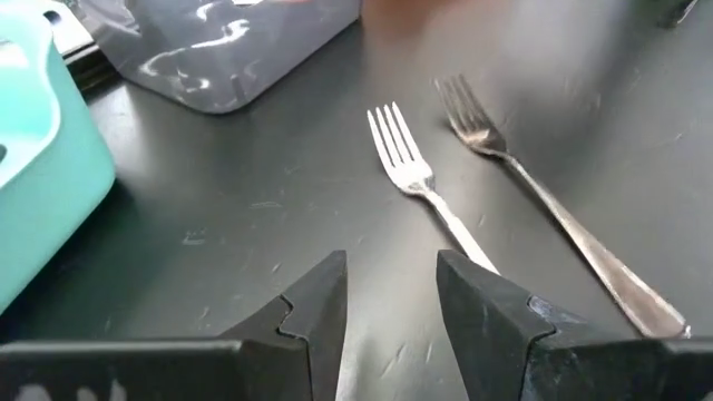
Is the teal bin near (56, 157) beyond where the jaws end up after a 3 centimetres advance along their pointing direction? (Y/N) Y
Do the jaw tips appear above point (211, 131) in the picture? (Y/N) N
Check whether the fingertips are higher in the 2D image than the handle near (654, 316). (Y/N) Y
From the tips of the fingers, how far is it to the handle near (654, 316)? 11.4 centimetres
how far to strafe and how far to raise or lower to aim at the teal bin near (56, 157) 13.7 centimetres left, 2.3 centimetres up
